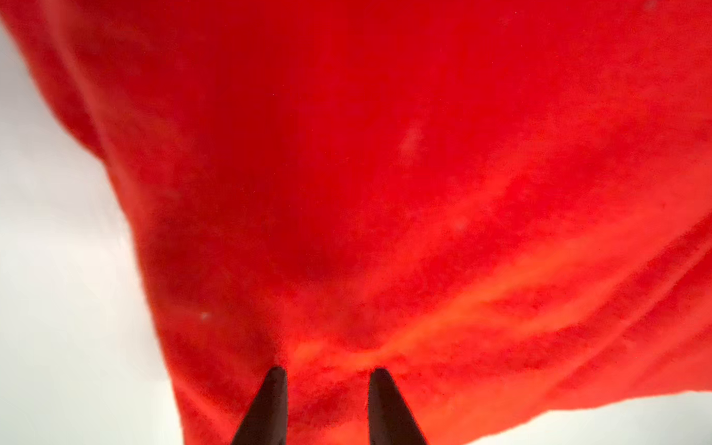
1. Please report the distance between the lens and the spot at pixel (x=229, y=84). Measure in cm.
7.1 centimetres
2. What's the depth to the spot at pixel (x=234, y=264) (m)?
0.097 metres
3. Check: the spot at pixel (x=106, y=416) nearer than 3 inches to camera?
No
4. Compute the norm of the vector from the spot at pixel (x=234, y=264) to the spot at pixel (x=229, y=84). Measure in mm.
48 millimetres
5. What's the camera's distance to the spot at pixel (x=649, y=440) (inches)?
12.4 inches
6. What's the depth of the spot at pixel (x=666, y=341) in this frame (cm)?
15.4 centimetres
